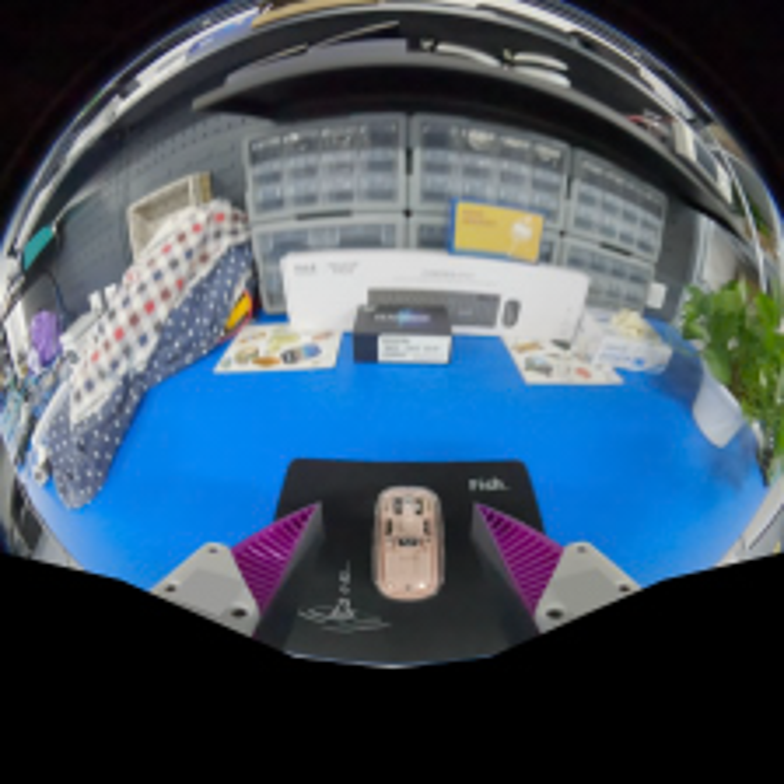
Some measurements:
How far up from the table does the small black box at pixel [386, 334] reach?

6 centimeters.

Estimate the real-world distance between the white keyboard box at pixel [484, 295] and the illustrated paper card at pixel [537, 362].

14 centimeters.

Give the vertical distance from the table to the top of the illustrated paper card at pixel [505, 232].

23 centimeters.

